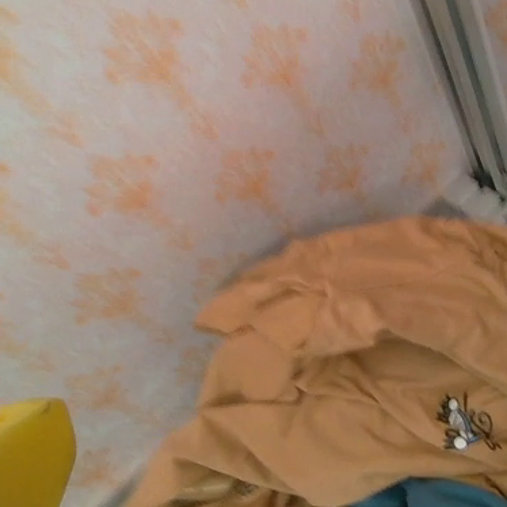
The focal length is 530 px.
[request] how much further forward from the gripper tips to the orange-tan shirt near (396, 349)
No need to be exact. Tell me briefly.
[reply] Approx. 185 mm.
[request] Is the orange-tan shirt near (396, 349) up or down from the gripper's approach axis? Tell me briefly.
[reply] You'd move down.
